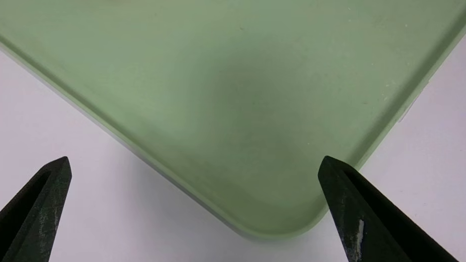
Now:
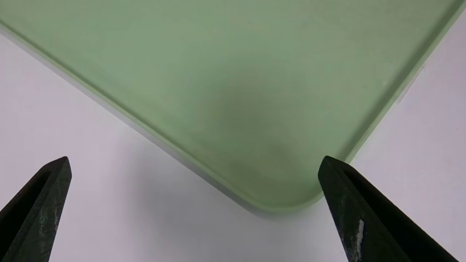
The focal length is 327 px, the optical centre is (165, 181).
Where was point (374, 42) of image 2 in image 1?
[380, 56]
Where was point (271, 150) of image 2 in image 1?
[266, 172]
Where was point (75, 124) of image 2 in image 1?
[62, 137]
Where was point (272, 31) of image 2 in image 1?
[271, 41]
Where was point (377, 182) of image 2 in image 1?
hidden
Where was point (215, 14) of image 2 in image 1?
[210, 20]
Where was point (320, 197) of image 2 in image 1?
[317, 225]
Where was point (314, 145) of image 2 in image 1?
[312, 167]
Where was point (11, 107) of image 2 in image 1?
out of view
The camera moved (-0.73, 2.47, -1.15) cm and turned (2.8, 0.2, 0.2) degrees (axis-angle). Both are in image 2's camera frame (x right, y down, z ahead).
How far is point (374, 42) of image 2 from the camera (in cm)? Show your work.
Match in image 1: (380, 56)
Lens distortion: small
Corrected for the turn = (380, 56) rotated by (-2.8, -0.2, -0.2) degrees = (374, 74)
Parallax in y = 74 - 42 = 32 px
Pixels from centre = 74 - 181 = -107 px
Depth = (focal length · move down - pixels from centre · move ahead) / parallax = (327 · 2.47 - (-107) · (-1.15)) / 32 = (807.69 - 123.05) / 32 = 684.64 / 32 = 21.4 cm
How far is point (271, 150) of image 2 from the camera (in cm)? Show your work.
Match in image 1: (266, 172)
Lens distortion: small
Corrected for the turn = (266, 172) rotated by (-2.8, -0.2, -0.2) degrees = (265, 188)
Parallax in y = 188 - 150 = 38 px
Pixels from centre = 188 - 181 = 7 px
Depth = (focal length · move down - pixels from centre · move ahead) / parallax = (327 · 2.47 - 7 · (-1.15)) / 38 = (807.69 - (-8.05)) / 38 = 815.74 / 38 = 21.5 cm
